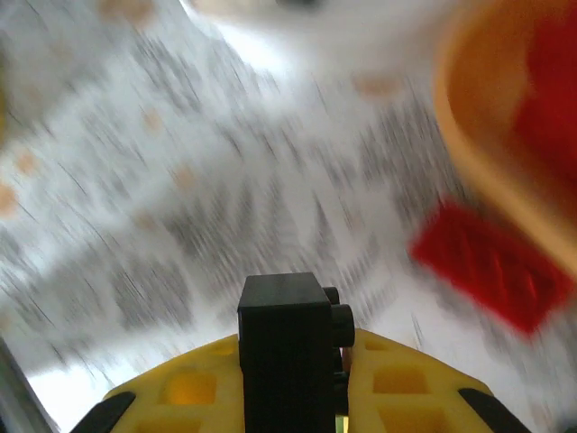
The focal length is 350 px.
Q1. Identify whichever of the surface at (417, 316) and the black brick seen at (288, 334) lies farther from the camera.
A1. The surface at (417, 316).

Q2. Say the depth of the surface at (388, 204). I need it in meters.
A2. 0.200 m.

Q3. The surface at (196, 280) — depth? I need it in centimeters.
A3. 23.1 cm.

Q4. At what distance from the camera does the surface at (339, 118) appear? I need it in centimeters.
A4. 21.9 cm.

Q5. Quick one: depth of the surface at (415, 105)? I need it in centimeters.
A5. 20.6 cm.

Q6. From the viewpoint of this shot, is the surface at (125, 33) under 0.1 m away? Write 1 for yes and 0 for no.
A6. 0

